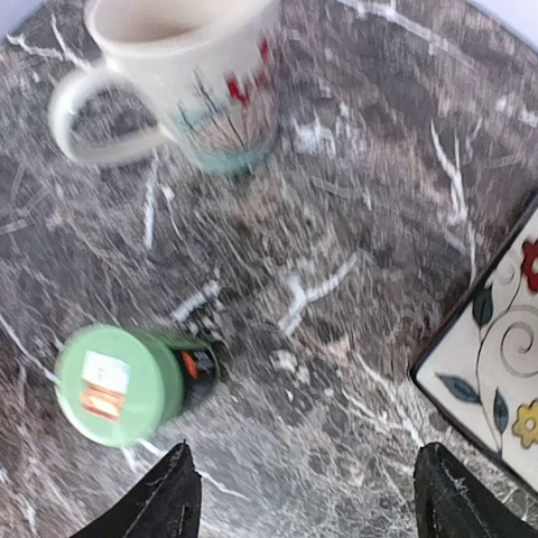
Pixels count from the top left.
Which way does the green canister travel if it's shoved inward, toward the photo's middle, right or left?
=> right
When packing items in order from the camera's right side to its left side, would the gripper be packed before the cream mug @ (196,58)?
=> yes
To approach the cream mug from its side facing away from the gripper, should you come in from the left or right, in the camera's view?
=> left
